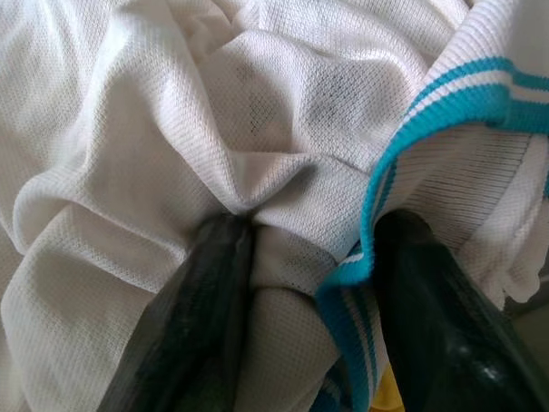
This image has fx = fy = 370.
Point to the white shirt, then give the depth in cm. column 262, row 109, 8.5 cm
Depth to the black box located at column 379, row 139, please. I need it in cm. This image doesn't seem to have a black box in it.
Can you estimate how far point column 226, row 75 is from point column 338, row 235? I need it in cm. 4.3 cm.
